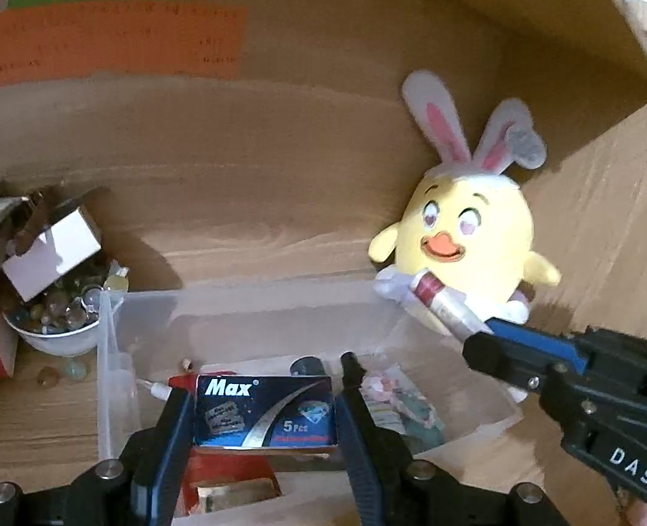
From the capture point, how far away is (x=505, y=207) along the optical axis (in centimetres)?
33.9

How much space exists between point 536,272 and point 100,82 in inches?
16.23

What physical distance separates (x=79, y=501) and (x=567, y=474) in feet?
1.28

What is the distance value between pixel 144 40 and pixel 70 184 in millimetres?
133

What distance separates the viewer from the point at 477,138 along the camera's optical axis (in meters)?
0.44

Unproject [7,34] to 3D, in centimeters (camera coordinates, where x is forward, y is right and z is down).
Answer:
(16.4, -21.9, -18.3)

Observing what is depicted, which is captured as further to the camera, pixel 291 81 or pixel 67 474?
pixel 291 81

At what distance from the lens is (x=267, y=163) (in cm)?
34.0

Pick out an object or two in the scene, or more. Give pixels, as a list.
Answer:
- clear bin [120, 373]

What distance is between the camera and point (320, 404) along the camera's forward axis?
0.12m

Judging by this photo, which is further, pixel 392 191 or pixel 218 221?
pixel 392 191

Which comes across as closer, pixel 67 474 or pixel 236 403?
pixel 236 403

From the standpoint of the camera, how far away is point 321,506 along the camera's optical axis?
0.18 meters

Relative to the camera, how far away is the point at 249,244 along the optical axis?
14.86 inches

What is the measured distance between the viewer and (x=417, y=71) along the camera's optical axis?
345 millimetres

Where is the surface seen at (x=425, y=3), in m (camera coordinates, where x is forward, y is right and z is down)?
(0.315, 0.117, -0.272)

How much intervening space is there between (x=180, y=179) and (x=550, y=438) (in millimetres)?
437

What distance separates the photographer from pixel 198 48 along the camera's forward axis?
254 mm
